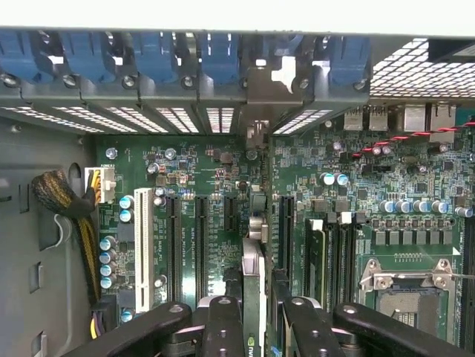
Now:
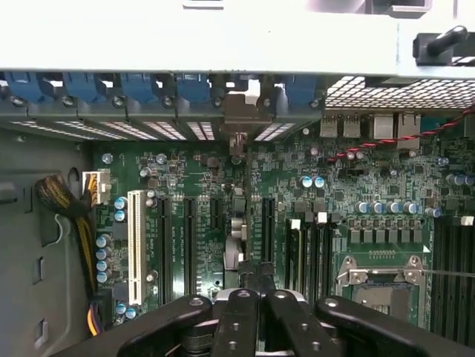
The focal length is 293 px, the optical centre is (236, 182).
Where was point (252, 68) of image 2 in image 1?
[310, 29]
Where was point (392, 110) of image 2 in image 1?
[426, 100]
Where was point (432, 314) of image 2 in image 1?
[462, 321]
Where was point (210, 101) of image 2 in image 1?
[238, 81]
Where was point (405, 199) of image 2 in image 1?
[433, 198]
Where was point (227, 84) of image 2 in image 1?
[257, 62]
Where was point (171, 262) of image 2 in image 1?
[181, 266]
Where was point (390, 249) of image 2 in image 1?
[416, 252]
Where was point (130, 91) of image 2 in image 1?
[144, 67]
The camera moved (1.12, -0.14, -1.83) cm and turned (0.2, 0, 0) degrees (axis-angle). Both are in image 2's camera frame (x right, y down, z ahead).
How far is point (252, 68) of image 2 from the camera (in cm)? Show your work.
In image 1: (310, 29)
Lens distortion: small
Without the rotation = (310, 29) rotated by (-0.2, 0, 0) degrees = (310, 30)
Shift in x = 310 - 252 = 58 px
Pixels from centre = 310 - 236 = 74 px
Depth = (focal length · move right - pixels from centre · move ahead) / shift = (293 · 1.12 - 74 · (-1.83)) / 58 = (328.16 - (-135.42)) / 58 = 463.58 / 58 = 8.0 cm
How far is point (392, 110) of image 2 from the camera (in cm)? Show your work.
In image 1: (426, 100)
Lens distortion: small
Without the rotation = (426, 100) rotated by (-0.2, 0, 0) degrees = (426, 101)
Shift in x = 426 - 392 = 34 px
Pixels from centre = 426 - 236 = 190 px
Depth = (focal length · move right - pixels from centre · move ahead) / shift = (293 · 1.12 - 190 · (-1.83)) / 34 = (328.16 - (-347.7)) / 34 = 675.86 / 34 = 19.9 cm
